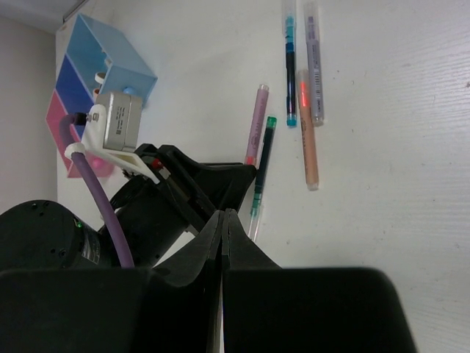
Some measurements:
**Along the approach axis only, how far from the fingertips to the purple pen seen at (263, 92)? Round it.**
~20cm

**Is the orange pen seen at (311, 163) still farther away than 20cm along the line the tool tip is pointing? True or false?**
false

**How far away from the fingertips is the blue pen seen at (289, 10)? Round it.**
~26cm

